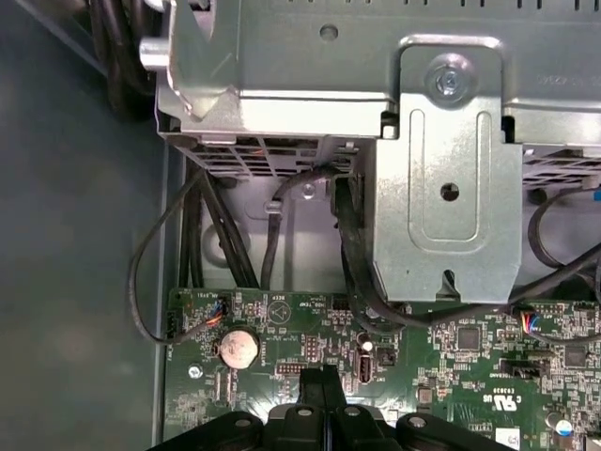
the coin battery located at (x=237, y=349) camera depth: 7.7in
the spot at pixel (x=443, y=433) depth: 3.8in
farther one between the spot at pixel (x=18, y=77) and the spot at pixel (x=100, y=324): the spot at pixel (x=100, y=324)
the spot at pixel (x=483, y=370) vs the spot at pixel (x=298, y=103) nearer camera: the spot at pixel (x=298, y=103)
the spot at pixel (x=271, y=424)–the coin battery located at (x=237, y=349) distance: 3.8in
